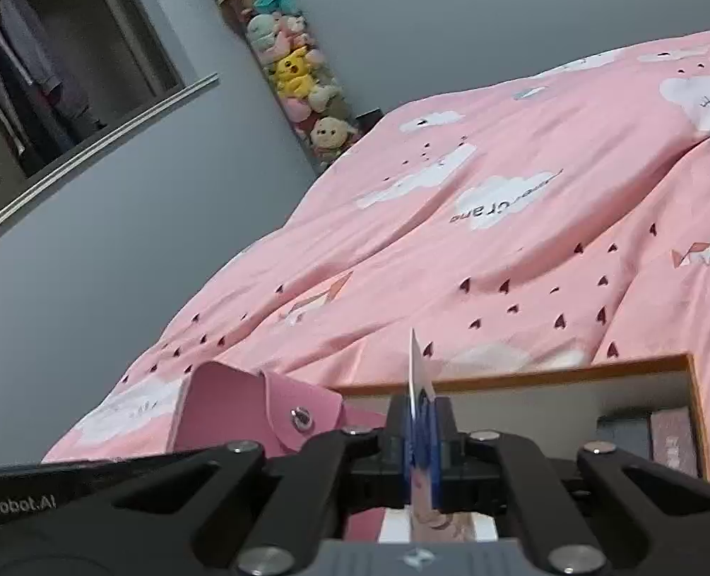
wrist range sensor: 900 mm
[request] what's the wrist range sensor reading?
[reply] 900 mm
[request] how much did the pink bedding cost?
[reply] I can't tell the price of the bedding from a photo.
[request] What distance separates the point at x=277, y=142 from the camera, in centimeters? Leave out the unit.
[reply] 227
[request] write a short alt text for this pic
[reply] A black robot gripper in front of a bed with pink patterned bedding, with a stack of plush toys in the far corner.
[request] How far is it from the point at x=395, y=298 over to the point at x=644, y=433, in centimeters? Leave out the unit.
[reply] 36
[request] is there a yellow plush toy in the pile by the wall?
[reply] Yes, there's a yellow one among the plush toys.
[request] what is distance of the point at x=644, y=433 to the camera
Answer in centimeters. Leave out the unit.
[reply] 27
